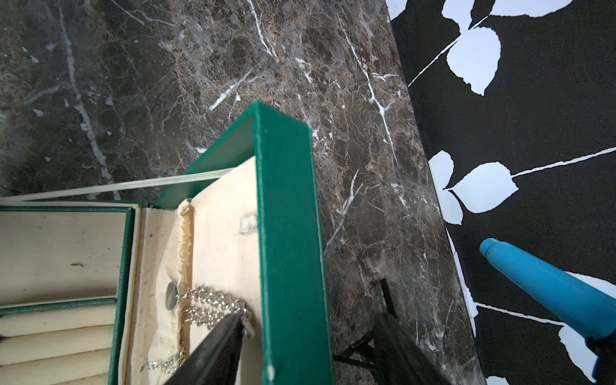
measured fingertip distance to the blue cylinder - 9 inches
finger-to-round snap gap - 4 inches
